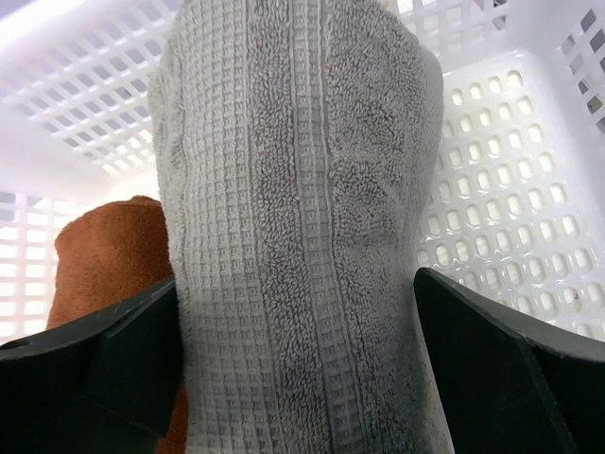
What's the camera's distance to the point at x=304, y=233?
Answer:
Approx. 10.2 centimeters
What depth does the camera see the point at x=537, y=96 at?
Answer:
Approx. 18.3 centimeters
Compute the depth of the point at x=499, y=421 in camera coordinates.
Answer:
Approx. 8.4 centimeters
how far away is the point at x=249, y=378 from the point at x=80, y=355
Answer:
Approx. 4.3 centimeters
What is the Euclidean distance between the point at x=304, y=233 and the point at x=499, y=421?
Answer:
Approx. 6.5 centimeters
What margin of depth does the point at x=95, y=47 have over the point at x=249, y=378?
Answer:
Approx. 6.5 centimeters
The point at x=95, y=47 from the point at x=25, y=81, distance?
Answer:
Approx. 4.0 centimeters
